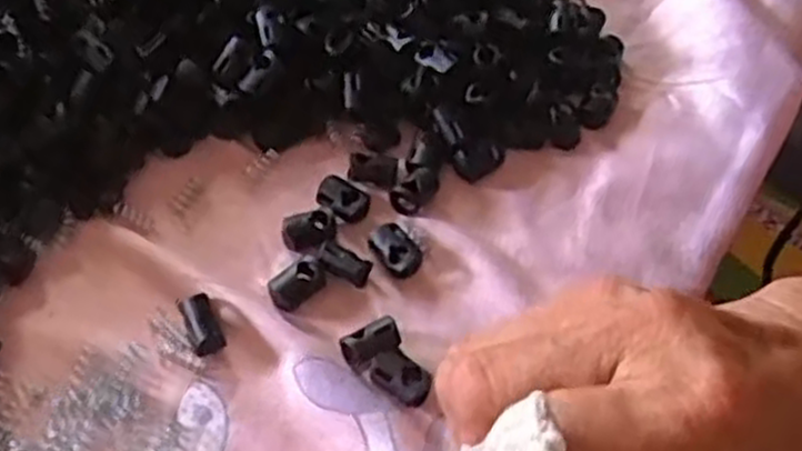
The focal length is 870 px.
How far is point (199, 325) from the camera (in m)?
0.287
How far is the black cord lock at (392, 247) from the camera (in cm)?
32.1
